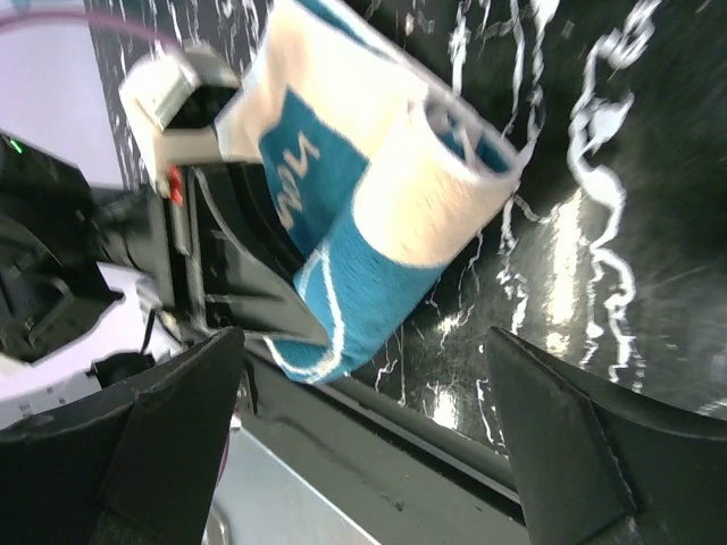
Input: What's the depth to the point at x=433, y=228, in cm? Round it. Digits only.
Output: 20
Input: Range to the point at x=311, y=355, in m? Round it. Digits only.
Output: 0.26
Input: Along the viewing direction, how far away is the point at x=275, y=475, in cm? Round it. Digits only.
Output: 55
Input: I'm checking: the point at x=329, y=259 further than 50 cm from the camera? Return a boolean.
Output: False
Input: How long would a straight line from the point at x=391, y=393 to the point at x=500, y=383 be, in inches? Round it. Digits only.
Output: 9
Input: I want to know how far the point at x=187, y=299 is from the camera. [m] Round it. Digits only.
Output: 0.27
